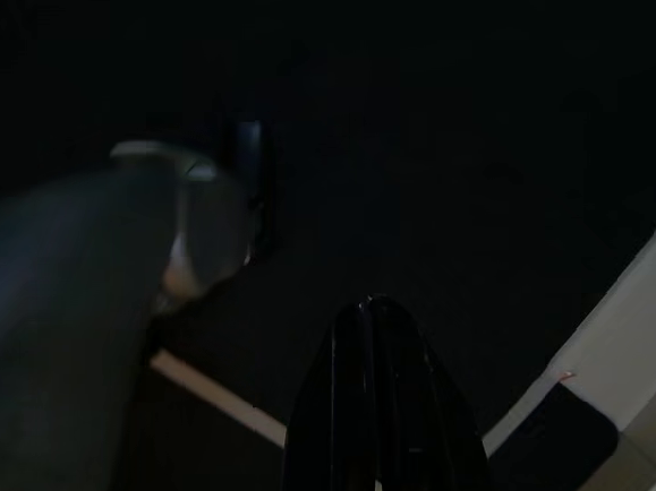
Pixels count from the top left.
Q: Need depth of the spot at pixel (446, 209) from the camera.
A: About 596 mm from the camera.
Q: Need depth of the spot at pixel (290, 234) from the camera.
A: About 599 mm from the camera.
Q: Need depth of the spot at pixel (288, 190) from the camera.
A: About 585 mm from the camera.
Q: Need depth of the spot at pixel (443, 182) from the camera.
A: About 589 mm from the camera.
Q: Need depth of the spot at pixel (543, 333) from the camera.
A: About 648 mm from the camera.
Q: Need depth of the spot at pixel (522, 360) from the camera.
A: About 660 mm from the camera.
